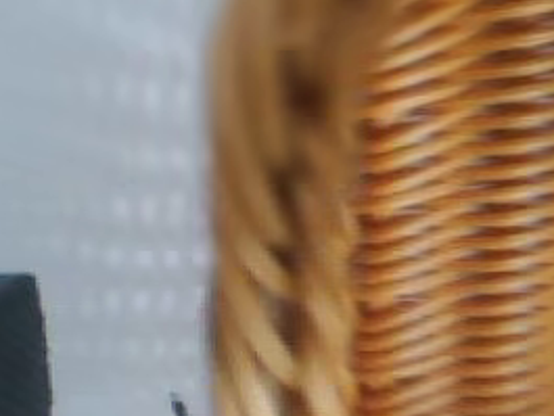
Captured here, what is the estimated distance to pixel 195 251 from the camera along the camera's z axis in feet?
0.672

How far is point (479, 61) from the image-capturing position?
17.9 centimetres

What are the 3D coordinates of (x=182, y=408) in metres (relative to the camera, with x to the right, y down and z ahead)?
(-0.019, 0.040, 0.223)

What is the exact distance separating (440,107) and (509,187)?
2.2 centimetres

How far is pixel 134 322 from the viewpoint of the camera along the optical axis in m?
0.210

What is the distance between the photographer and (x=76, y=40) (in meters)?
0.180

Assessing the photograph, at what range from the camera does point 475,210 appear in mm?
195

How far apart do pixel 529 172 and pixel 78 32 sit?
0.271ft

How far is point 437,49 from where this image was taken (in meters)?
0.178

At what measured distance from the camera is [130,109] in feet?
0.617

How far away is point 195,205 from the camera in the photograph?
20.0 centimetres

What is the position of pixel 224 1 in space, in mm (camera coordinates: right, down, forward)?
(-9, -34, 174)

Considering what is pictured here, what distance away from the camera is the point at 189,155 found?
195 mm

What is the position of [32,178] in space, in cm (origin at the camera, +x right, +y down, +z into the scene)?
(-4.2, -0.5, 19.2)
